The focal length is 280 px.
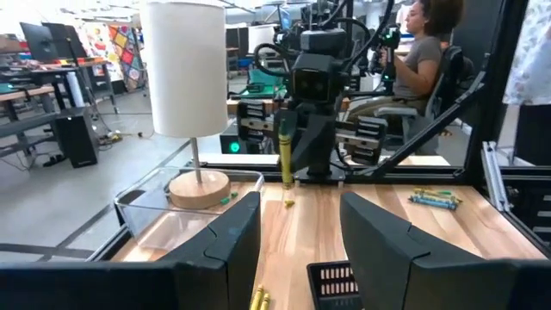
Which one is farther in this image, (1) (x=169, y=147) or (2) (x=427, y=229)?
(1) (x=169, y=147)

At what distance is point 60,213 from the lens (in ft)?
7.384

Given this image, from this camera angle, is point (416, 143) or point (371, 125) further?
point (416, 143)

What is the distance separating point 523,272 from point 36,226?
282.5 centimetres

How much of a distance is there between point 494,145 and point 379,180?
0.256 meters

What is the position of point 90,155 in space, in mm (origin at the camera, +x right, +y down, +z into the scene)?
(-2154, -22, 3195)

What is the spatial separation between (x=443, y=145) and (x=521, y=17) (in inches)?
112.96

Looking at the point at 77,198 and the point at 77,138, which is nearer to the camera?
the point at 77,198

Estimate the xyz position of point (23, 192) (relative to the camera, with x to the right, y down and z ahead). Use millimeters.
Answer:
(-2426, 336, 2641)

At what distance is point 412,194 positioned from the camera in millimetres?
646

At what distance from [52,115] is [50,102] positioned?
16.59 inches

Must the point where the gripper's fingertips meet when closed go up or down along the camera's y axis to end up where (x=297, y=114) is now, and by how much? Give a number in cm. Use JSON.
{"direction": "up", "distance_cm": 7.3}

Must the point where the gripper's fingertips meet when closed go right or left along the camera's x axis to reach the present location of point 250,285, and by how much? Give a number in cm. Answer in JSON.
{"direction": "left", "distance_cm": 1.8}

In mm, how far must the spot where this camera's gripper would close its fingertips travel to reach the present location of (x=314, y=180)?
603

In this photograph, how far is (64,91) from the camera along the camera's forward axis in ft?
12.142

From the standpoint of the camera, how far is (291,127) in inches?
12.53

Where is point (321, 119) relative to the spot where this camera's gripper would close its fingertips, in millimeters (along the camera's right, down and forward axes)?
(40, -62, 208)

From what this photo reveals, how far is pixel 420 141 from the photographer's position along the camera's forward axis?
0.645 metres

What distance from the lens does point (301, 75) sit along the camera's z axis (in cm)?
33.2

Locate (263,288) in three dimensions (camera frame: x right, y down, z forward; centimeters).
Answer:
(-2.0, 19.8, 41.7)

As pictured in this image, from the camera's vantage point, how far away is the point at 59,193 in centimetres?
258.9

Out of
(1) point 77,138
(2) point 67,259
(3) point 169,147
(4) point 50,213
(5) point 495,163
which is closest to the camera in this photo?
(5) point 495,163

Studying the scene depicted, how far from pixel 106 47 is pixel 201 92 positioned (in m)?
5.801

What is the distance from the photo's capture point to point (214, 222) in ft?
0.252

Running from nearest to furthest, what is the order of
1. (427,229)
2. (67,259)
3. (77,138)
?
(427,229) < (67,259) < (77,138)

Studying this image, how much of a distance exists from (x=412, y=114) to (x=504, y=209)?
4.589 feet

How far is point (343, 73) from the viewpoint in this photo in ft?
1.141
